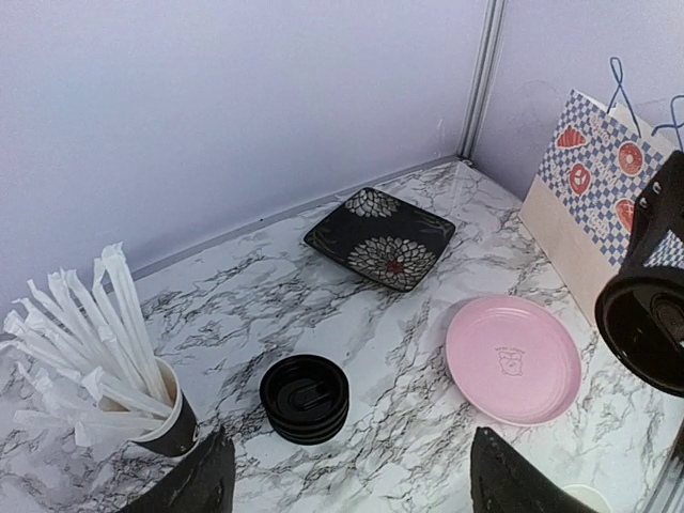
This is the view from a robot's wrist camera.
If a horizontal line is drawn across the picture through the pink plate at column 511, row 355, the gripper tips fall below it.
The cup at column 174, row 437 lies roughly 28 cm from the fingertips.
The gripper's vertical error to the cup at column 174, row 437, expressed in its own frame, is 19 cm down.
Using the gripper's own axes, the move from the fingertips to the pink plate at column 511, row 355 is 22 cm right, 21 cm down and 29 cm forward.
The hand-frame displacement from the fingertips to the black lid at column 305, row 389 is 5 cm left, 19 cm down and 21 cm forward.
